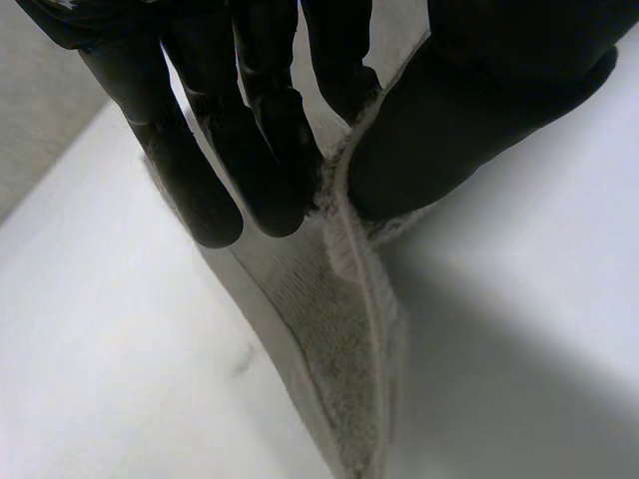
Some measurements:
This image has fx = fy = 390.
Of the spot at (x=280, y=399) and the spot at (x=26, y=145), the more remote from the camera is the spot at (x=26, y=145).
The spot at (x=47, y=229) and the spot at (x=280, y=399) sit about 45.1 cm from each other.
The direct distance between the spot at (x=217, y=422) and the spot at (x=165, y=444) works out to 3.8 cm.
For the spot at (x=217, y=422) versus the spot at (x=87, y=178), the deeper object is the spot at (x=87, y=178).
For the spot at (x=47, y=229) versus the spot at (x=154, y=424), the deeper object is the spot at (x=47, y=229).
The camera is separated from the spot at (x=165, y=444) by 21.7 cm.
